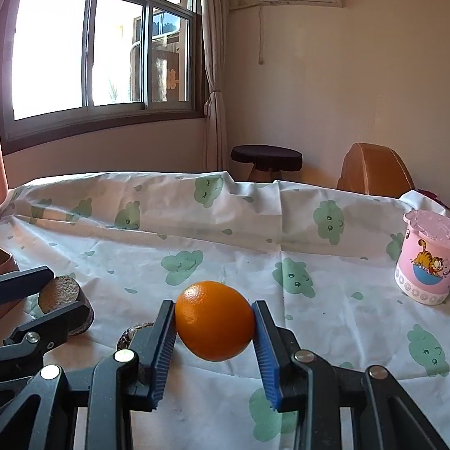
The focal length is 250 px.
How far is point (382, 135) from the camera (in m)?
1.715
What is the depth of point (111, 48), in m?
1.211
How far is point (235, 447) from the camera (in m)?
0.113
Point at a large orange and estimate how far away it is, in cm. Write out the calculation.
Pixel: (214, 318)
Edge pixels: (187, 346), (240, 293)
Apparent span = √((240 − 187)² + (346 − 293)²) = 75 px
Actual span ≈ 3.3 cm
Distance from the camera = focal length × actual span ÷ apparent span = 250 × 3.3 ÷ 75 = 11.0 cm
